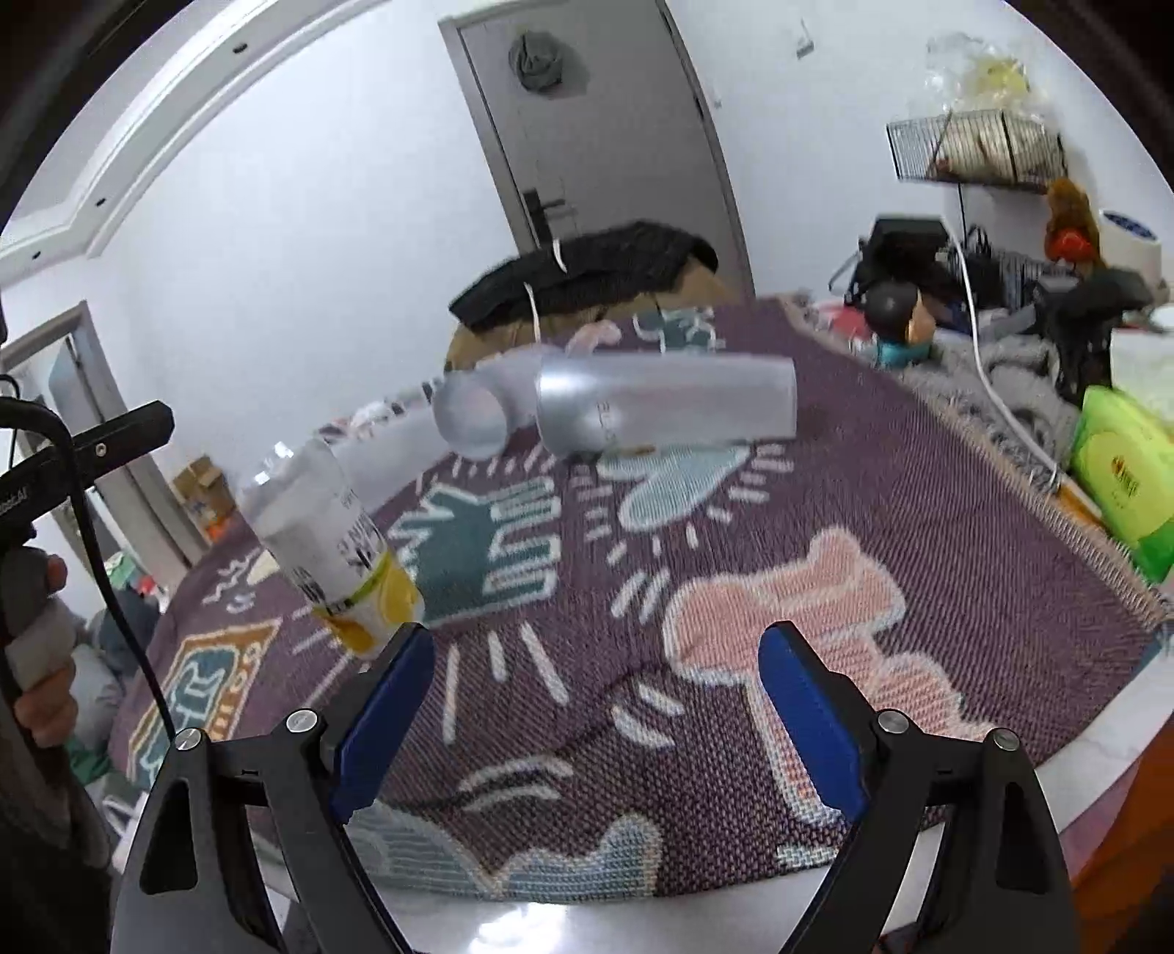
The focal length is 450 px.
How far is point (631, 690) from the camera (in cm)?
18.6
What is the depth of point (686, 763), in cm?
15.1
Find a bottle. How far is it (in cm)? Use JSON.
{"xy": [299, 505], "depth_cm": 18.8}
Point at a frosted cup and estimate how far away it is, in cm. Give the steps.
Position in the image: (596, 402)
Endpoints: (663, 353), (669, 446)
Apparent size = √((669 - 663)² + (446 - 353)²) = 93 px
True size ≈ 6.8 cm
Distance from the camera = focal length · true size / apparent size = 450 · 6.8 / 93 = 32.9 cm
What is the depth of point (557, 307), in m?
0.759
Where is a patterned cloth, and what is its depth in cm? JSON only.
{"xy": [596, 743], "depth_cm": 16.9}
